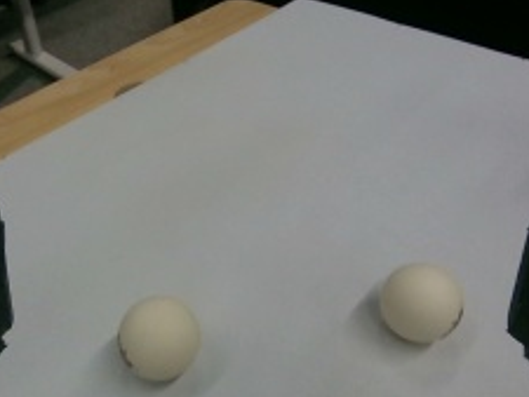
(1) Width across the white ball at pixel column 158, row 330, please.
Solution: The white ball at pixel column 158, row 330 is roughly 3.7 cm across.
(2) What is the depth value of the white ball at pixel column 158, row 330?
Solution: The white ball at pixel column 158, row 330 is at a depth of 23.1 cm.
